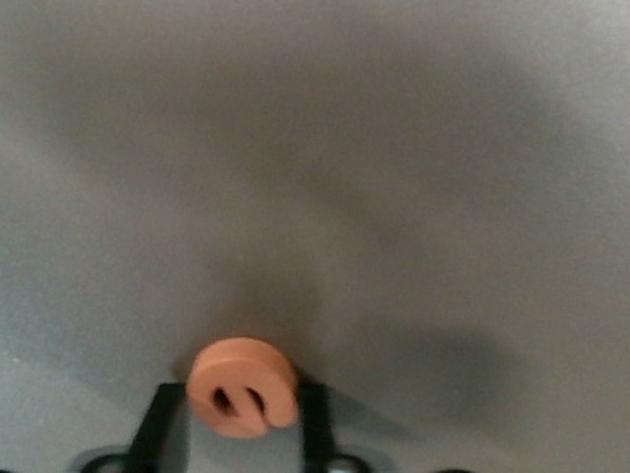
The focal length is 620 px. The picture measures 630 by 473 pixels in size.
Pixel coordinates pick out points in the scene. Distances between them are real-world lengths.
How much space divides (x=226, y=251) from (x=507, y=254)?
62 millimetres

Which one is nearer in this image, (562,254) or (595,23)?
(595,23)

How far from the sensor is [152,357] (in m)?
0.15

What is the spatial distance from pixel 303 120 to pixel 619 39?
0.199ft

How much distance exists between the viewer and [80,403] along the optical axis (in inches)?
6.41

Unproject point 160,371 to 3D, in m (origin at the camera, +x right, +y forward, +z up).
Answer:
(-0.039, 0.156, -0.034)

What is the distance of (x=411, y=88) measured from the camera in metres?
0.12

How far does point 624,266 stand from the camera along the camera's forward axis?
0.14 m

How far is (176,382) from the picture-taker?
0.519ft

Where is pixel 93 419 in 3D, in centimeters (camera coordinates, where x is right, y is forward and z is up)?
(-5.9, 16.6, -4.9)

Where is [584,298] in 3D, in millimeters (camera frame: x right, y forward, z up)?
(60, 143, -13)

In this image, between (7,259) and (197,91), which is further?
(7,259)

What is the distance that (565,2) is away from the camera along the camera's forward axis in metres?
0.11

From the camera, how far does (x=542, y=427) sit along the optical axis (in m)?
0.16

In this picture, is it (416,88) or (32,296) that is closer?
(416,88)

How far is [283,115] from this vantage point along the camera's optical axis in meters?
0.12

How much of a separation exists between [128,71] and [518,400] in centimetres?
12.0

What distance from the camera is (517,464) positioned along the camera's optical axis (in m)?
0.17

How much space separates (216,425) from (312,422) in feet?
0.09

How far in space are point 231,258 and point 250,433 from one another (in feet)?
0.15

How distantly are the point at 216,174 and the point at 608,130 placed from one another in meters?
0.08
